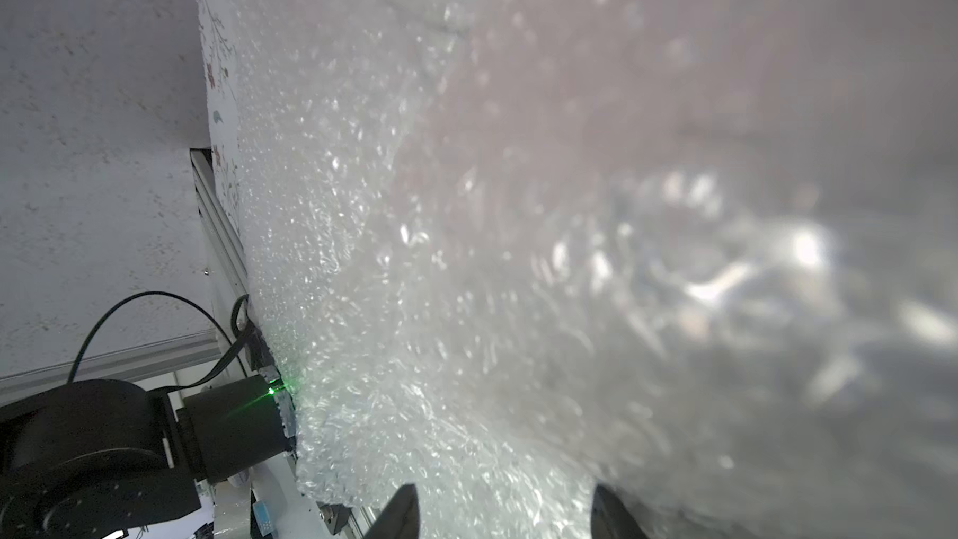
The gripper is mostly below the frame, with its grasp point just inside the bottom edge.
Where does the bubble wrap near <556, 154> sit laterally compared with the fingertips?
right 11 millimeters
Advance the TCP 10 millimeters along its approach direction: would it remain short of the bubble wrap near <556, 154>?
yes
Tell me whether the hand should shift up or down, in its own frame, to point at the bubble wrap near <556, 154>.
up
